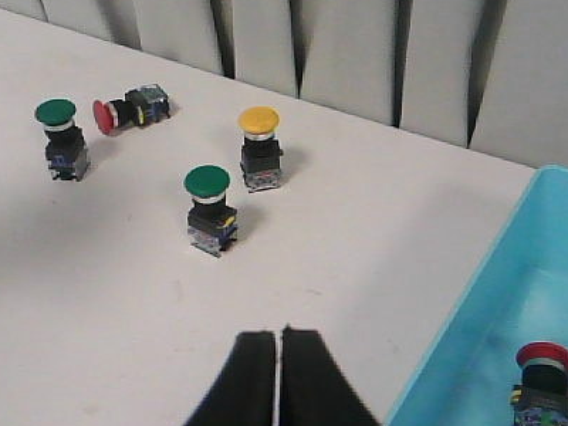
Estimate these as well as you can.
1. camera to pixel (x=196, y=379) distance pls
Approximately 53.6 cm
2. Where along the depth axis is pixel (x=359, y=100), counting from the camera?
Approximately 77.6 cm
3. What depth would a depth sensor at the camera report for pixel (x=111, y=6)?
Approximately 91.0 cm
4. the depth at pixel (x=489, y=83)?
Approximately 67.1 cm
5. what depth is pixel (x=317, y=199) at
Approximately 68.6 cm
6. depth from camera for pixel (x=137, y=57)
Approximately 88.9 cm
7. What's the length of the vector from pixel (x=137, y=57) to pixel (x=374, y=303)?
Approximately 48.3 cm
